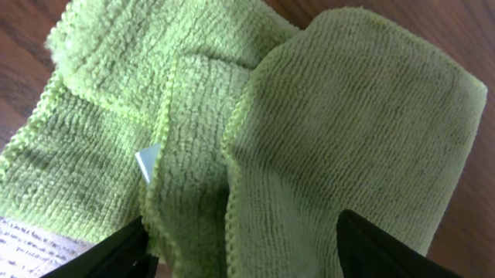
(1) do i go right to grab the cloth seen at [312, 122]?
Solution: Yes
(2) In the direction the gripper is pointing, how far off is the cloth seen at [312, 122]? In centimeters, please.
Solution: ~2.5 cm
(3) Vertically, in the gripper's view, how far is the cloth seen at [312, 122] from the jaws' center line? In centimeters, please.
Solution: Up by 3.4 cm
